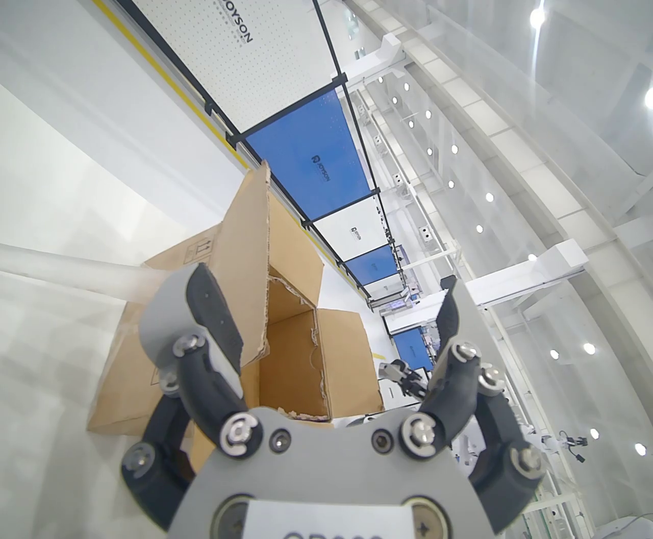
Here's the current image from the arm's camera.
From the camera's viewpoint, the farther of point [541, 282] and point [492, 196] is point [492, 196].
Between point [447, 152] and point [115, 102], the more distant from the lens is point [447, 152].
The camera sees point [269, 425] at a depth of 0.06 meters.
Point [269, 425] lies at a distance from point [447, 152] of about 7.80 meters.
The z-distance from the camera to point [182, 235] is 0.48 meters.
